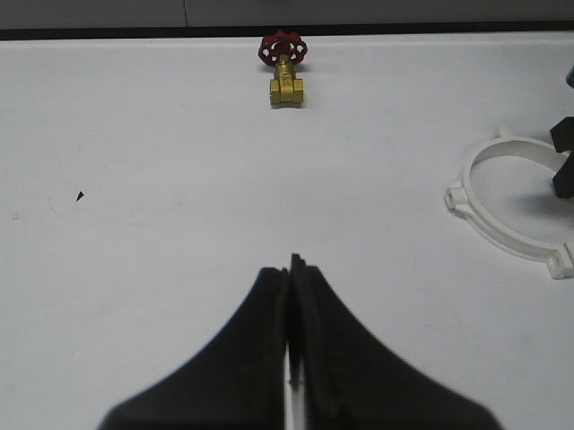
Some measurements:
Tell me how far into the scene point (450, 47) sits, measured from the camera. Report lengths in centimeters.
52.5 cm
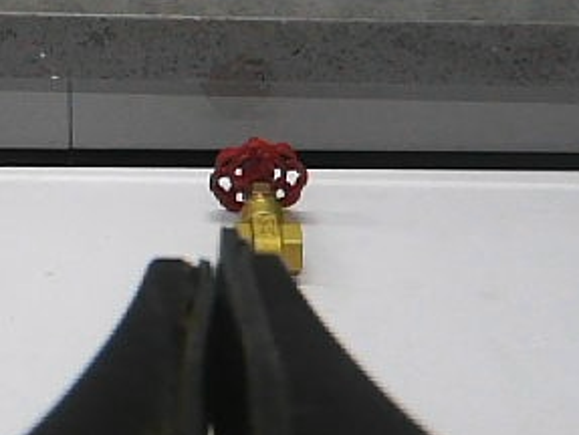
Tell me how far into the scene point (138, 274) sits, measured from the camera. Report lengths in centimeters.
48.8 cm
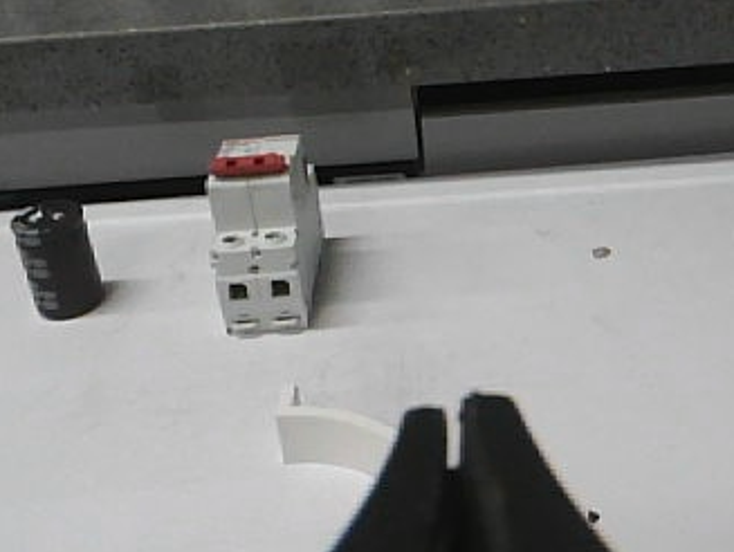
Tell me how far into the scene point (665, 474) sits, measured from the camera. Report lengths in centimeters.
38.0 cm
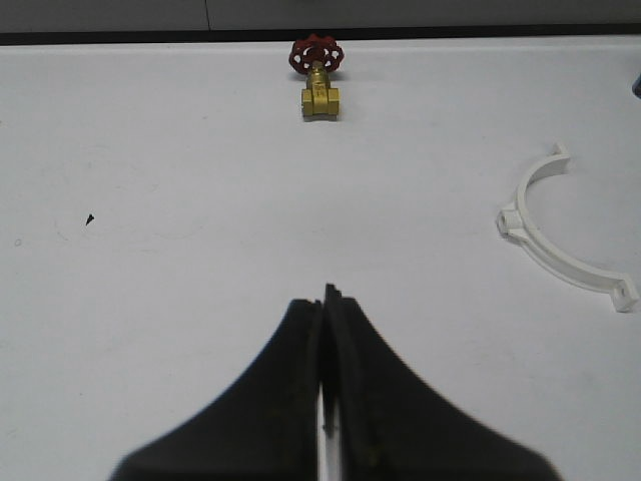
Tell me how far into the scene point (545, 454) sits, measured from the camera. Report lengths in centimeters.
29.6 cm
